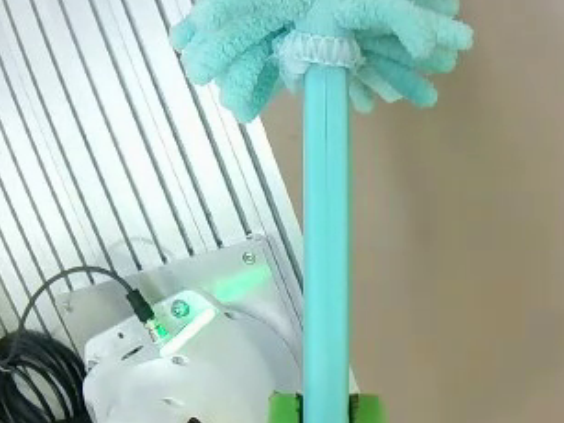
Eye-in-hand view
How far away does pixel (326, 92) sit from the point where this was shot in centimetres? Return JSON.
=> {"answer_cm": 12.0}
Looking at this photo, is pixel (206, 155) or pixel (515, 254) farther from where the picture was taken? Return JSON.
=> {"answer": "pixel (206, 155)"}
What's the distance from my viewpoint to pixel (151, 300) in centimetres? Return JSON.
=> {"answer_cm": 61.2}
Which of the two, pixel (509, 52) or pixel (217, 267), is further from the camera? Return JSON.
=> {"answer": "pixel (217, 267)"}
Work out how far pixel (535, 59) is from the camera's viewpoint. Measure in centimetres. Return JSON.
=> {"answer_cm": 31.3}
